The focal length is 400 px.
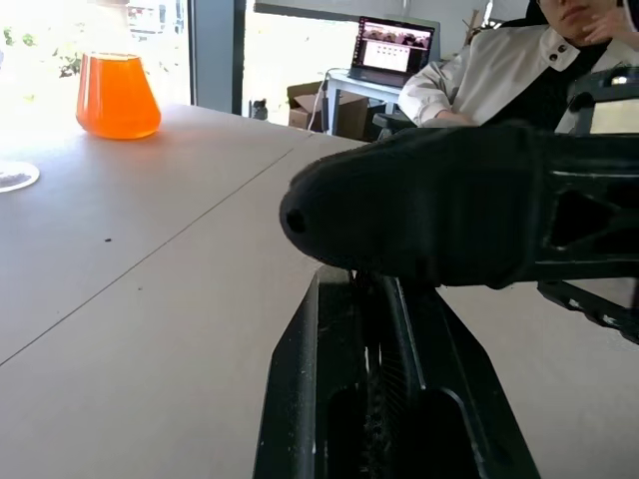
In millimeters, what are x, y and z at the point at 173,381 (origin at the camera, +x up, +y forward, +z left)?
(-74, 207, 77)

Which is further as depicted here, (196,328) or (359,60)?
(359,60)

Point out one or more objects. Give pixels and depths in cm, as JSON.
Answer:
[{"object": "white jacket", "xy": [500, 71], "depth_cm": 97.4}, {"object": "orange-liquid flask", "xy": [119, 93], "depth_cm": 48.0}]

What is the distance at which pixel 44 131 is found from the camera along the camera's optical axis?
19.78 inches

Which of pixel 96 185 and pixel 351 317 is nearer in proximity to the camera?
pixel 351 317

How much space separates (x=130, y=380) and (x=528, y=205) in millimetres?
209

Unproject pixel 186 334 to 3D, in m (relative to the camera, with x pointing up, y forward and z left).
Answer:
(-0.056, 0.236, 0.080)

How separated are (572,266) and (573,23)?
102.8cm

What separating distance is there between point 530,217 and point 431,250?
0.71 inches

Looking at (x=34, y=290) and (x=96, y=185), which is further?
(x=96, y=185)

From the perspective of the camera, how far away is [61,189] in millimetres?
375

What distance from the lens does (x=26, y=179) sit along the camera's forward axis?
1.243ft

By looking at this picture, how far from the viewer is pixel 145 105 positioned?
1.673 ft

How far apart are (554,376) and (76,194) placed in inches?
16.45

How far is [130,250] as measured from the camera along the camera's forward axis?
303 mm

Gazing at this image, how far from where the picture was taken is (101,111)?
481mm

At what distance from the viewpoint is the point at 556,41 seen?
35.07 inches

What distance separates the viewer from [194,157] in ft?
1.596
